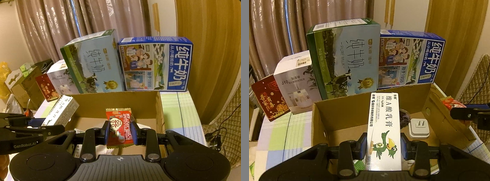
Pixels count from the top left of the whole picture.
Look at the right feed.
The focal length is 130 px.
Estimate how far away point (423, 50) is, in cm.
45.1
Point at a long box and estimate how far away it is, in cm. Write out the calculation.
Location: (384, 126)
Edge pixels: (367, 131), (400, 131)
Size in the image = 400 - 367 = 33 px
True size ~ 3.8 cm
Distance = focal length * true size / size in the image = 130 * 3.8 / 33 = 15.0 cm
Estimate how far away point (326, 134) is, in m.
0.346
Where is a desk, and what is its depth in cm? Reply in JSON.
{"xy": [283, 131], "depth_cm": 34.5}
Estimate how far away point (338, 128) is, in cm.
37.3
